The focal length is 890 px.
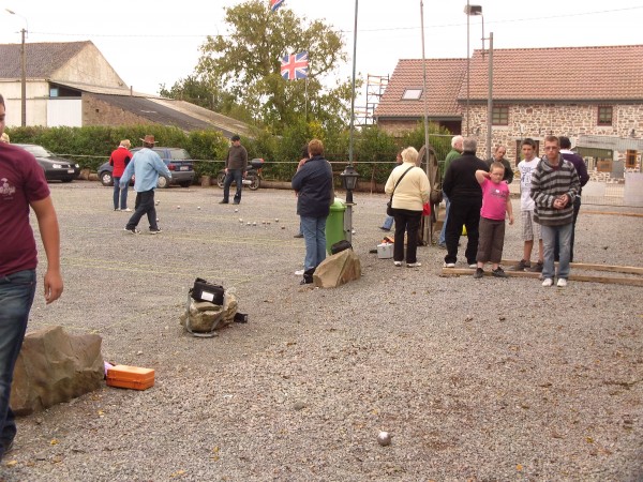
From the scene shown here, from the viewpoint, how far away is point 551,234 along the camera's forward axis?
1030cm

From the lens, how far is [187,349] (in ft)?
24.9

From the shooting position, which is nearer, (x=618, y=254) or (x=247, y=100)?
(x=618, y=254)

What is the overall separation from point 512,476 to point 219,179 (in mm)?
30546

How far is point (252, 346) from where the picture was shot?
7.75m

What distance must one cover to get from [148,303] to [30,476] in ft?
16.9

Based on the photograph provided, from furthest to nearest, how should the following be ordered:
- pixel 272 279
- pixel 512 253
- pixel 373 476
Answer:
pixel 512 253 > pixel 272 279 > pixel 373 476

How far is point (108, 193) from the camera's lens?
29203 mm

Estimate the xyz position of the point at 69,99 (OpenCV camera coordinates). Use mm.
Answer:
(-16311, -9177, 57312)

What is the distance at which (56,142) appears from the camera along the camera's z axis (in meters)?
41.1

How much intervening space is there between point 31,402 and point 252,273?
6574mm

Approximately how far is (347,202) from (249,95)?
145 feet

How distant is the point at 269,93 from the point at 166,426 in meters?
51.0

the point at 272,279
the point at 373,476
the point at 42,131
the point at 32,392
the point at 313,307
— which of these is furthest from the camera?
the point at 42,131

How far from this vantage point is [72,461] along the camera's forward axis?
4.99 meters

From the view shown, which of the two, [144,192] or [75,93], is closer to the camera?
[144,192]

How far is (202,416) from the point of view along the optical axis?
228 inches

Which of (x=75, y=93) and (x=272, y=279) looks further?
(x=75, y=93)

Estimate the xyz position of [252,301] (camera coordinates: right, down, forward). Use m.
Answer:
(-0.78, 0.68, 10.02)

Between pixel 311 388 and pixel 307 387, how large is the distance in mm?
44

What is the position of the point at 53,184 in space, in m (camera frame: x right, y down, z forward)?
(-10.53, -2.21, 34.78)

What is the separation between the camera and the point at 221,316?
8156 mm

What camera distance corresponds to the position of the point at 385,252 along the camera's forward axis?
13219mm
